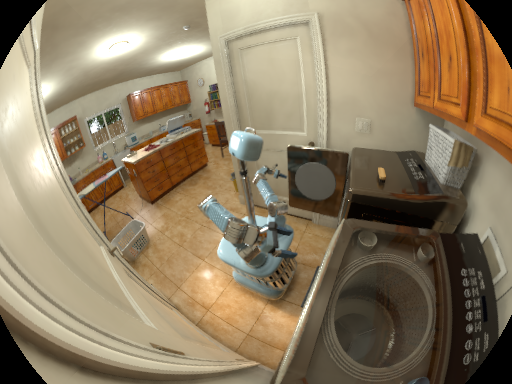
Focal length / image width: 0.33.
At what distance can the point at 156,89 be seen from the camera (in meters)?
3.879

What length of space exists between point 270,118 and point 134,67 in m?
3.734

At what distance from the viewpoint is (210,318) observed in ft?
3.805

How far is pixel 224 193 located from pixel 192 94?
437.1 centimetres

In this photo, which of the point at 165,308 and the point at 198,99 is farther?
the point at 198,99

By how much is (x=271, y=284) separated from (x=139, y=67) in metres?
4.891

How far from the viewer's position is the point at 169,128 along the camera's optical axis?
3.073 meters

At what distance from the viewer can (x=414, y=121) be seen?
0.850 meters

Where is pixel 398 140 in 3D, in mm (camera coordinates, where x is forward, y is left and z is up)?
(1014, -1168, 422)

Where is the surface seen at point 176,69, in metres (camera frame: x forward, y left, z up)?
(4.221, 2.636, 4.062)

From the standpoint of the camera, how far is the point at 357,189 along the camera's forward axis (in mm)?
748

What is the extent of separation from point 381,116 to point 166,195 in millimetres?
3417

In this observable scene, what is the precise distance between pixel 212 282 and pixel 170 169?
7.424 feet

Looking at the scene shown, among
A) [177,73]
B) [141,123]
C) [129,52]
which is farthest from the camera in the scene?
[177,73]

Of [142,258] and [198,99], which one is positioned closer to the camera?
[142,258]

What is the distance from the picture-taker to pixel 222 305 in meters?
1.266

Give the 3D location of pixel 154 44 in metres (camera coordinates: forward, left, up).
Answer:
(1.793, 1.759, 2.556)

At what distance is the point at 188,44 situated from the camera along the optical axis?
2.371 m

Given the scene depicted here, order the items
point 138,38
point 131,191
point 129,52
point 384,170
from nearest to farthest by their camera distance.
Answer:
point 384,170 → point 138,38 → point 129,52 → point 131,191

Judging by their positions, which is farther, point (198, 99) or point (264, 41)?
point (198, 99)

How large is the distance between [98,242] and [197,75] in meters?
5.697

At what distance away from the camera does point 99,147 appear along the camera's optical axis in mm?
3154

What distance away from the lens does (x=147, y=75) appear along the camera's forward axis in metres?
3.609
